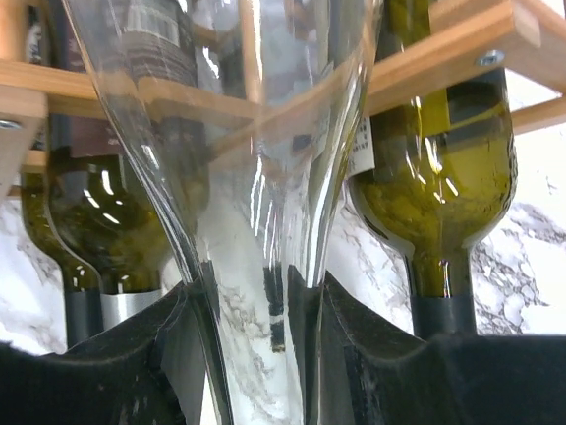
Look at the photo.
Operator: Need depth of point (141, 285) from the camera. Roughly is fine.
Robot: 7 inches
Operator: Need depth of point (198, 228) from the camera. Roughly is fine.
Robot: 4 inches
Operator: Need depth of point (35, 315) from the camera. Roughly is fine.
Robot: 14 inches
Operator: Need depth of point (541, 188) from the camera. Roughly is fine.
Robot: 13 inches
